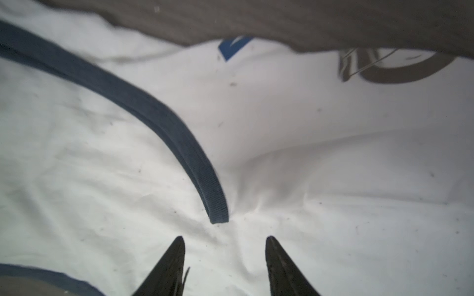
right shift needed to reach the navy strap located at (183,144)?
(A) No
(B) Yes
A

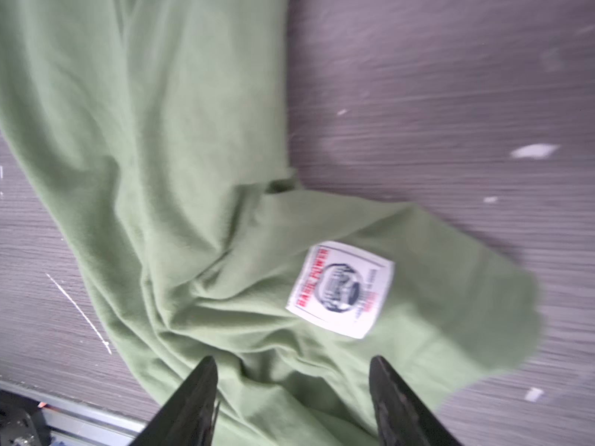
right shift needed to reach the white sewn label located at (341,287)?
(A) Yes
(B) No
A

